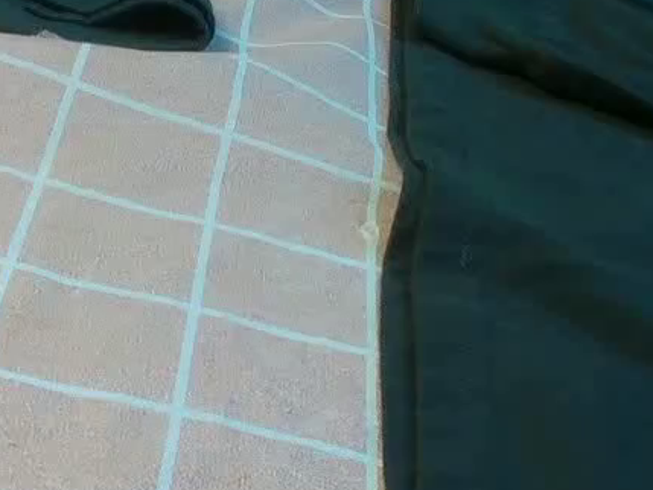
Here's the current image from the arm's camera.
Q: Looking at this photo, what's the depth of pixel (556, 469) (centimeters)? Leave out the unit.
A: 34.2
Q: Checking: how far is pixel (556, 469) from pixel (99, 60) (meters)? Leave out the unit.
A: 0.197
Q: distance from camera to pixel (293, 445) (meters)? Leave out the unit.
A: 0.324
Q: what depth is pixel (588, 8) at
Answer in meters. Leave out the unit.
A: 0.560
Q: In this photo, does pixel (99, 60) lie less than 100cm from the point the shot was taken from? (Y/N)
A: Y.
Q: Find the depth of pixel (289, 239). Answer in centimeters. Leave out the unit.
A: 39.0
